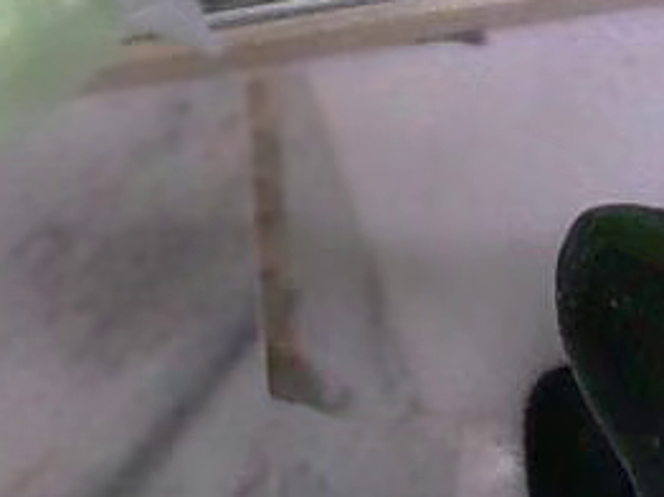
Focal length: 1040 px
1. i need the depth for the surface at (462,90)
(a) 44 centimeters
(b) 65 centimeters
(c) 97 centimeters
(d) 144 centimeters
b
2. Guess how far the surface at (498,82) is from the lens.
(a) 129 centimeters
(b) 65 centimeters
b
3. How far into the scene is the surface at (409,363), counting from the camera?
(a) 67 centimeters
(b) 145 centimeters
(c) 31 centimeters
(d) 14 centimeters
a
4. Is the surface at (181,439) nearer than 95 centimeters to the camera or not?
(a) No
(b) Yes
b
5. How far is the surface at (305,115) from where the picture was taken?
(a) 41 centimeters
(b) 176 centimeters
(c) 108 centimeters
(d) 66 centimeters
d
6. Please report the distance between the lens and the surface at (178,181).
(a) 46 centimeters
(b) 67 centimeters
b
